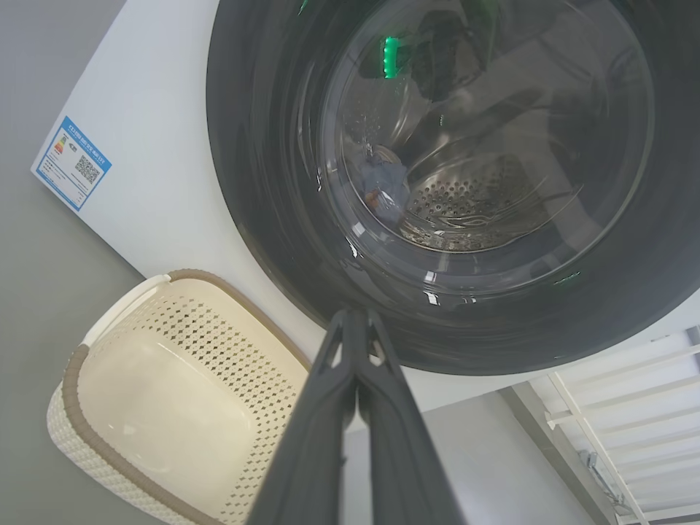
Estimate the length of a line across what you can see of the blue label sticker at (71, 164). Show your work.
True size ≈ 7.0 cm
Edges: (49, 143), (95, 187)
Apparent size = √((95 - 49)² + (187 - 143)²) = 64 px
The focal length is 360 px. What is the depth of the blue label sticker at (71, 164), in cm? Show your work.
Distance = focal length · true size / apparent size = 360 · 7.0 / 64 = 39.4 cm
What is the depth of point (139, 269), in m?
0.466
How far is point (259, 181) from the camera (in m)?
0.338
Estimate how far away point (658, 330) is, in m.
0.379
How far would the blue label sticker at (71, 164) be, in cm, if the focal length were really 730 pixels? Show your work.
Distance = focal length · true size / apparent size = 730 · 7.0 / 64 = 79.8 cm
